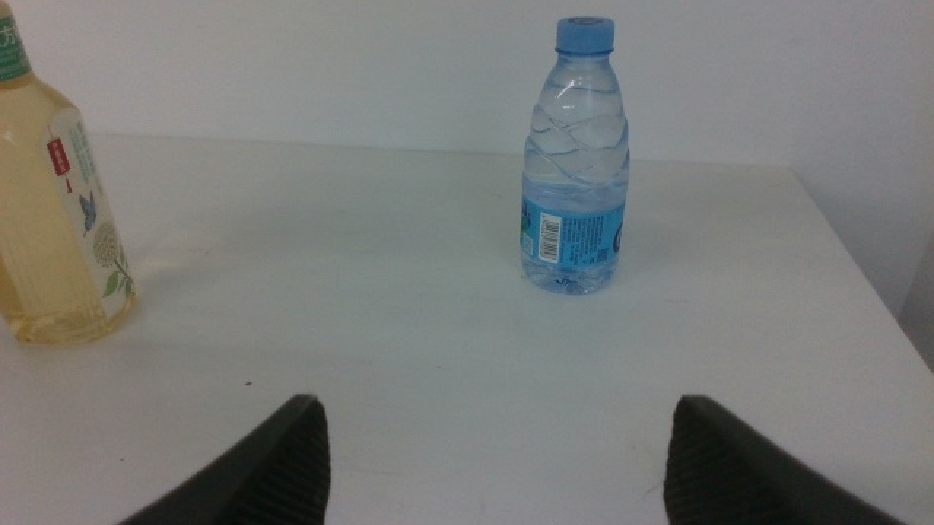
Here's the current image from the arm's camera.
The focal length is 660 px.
How far off are the gripper fingertips from the blue cap (m)? Tell me briefly.
Answer:
From the fingertips, the distance to the blue cap comes to 0.281 m.
How far off are the gripper fingertips from the bottle at [575, 174] (m)? Tell me briefly.
Answer:
From the fingertips, the distance to the bottle at [575, 174] comes to 0.281 m.
